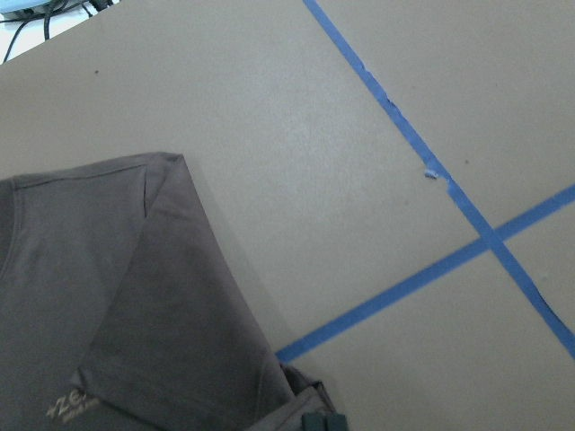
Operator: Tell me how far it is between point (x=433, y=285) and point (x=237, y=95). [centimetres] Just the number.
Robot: 23.0
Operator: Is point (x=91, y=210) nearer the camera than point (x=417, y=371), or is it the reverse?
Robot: point (x=417, y=371)
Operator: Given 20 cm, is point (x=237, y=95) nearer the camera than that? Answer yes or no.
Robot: no
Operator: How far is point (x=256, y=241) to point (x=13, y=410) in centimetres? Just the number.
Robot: 21.0
